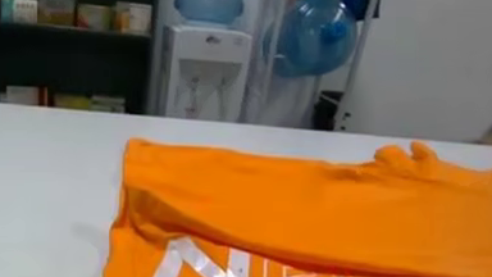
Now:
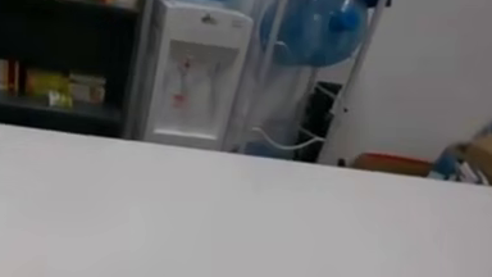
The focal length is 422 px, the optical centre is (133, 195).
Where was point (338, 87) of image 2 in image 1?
[340, 95]
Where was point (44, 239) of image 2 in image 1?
[74, 159]
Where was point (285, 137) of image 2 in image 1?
hidden
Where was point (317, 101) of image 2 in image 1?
[321, 109]
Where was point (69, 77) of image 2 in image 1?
[92, 99]
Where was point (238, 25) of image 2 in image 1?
[239, 42]
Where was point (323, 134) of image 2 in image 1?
hidden
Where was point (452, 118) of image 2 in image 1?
[458, 119]
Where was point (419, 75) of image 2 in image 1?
[419, 79]
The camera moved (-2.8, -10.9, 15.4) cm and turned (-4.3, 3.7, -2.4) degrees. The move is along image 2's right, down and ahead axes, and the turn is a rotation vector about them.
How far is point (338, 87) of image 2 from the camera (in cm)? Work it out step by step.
Same point in image 1: (340, 95)
Lens distortion: small
With the camera's turn undone = (340, 95) rotated by (4.3, -3.7, 2.4) degrees = (315, 73)
Disparity in x = 315 - 338 = -23 px
Pixels from centre = 315 - 133 = 182 px
Depth = (focal length * move right - pixels from centre * move ahead) / disparity = (422 * (-2.8) - 182 * 15.4) / (-23) = (-1181.6 - 2802.8) / (-23) = -3984.4 / (-23) = 173.2 cm
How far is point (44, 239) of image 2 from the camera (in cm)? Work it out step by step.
Same point in image 1: (74, 159)
Lens distortion: small
With the camera's turn undone = (74, 159) rotated by (4.3, -3.7, 2.4) degrees = (47, 123)
Disparity in y = 123 - 239 = -116 px
Pixels from centre = 123 - 195 = -72 px
Depth = (focal length * move down - pixels from centre * move ahead) / disparity = (422 * (-10.9) - (-72) * 15.4) / (-116) = (-4599.8 - (-1108.8)) / (-116) = -3491 / (-116) = 30.1 cm
